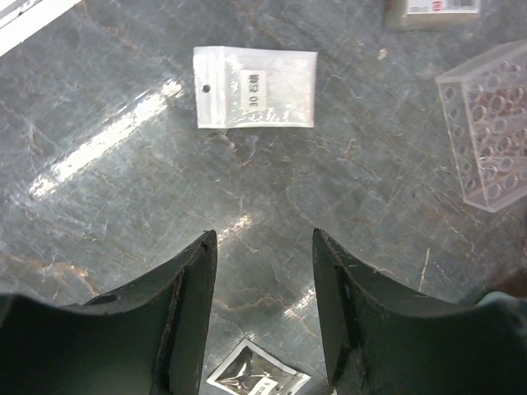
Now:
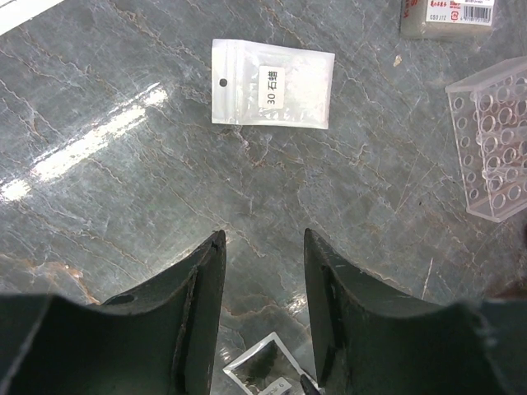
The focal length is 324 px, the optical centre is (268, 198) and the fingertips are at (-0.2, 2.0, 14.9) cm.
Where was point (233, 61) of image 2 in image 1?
[214, 67]
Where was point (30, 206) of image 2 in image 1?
[35, 213]
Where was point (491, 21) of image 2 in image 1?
[478, 8]
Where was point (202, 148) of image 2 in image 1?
[191, 152]
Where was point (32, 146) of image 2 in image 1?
[33, 159]
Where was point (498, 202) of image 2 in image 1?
[493, 192]
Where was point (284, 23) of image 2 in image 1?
[264, 25]
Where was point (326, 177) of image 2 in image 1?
[314, 174]
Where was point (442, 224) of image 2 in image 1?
[438, 214]
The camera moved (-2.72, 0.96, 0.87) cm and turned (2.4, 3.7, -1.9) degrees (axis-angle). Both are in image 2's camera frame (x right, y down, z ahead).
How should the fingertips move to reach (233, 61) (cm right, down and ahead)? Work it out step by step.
Same point in image 1: (214, 67)
Lens distortion: small
Without the rotation = (214, 67) rotated by (-2.4, -3.7, 1.9) degrees = (197, 79)
Parallax in x = 197 − 233 = -36 px
Pixels from centre = 197 − 268 = -71 px
Depth = (focal length × move right − pixels from centre × move ahead) ÷ parallax = (324 × (-2.72) − (-71) × 0.87) ÷ (-36) = (-881.28 − (-61.77)) ÷ (-36) = -819.51 ÷ (-36) = 22.8 cm
Right of the camera = (x − centre x) × depth ÷ focal length = (233 − 268) × 22.8 ÷ 324 = -2.5 cm
Down from the camera = (y − centre y) × depth ÷ focal length = (61 − 198) × 22.8 ÷ 324 = -9.6 cm
Offset = (right, down, depth) − fingertips = (-2.5, -9.6, 22.8) − (-0.2, 2.0, 14.9) = (-2.3, -11.6, 7.9) cm
Between the fingers? no
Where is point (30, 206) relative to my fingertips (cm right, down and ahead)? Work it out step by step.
Same point in image 1: (35, 213)
Lens distortion: small
Without the rotation = (35, 213) rotated by (-2.4, -3.7, 1.9) degrees = (0, 219)
Parallax in x = 0 − 30 = -30 px
Pixels from centre = 0 − 268 = -268 px
Depth = (focal length × move right − pixels from centre × move ahead) ÷ parallax = (324 × (-2.72) − (-268) × 0.87) ÷ (-30) = (-881.28 − (-233.16)) ÷ (-30) = -648.12 ÷ (-30) = 21.6 cm
Right of the camera ≈ -16.1 cm
Down from the camera ≈ 0.6 cm
Offset = (right, down, depth) − fingertips = (-16.1, 0.6, 21.6) − (-0.2, 2.0, 14.9) = (-15.9, -1.4, 6.7) cm
Between the fingers? no
